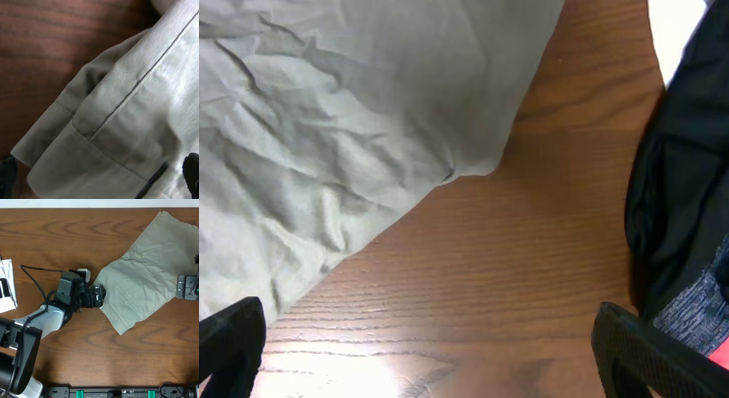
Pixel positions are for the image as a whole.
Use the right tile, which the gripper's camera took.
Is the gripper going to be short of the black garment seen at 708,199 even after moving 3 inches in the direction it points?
yes
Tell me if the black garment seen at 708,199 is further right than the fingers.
yes
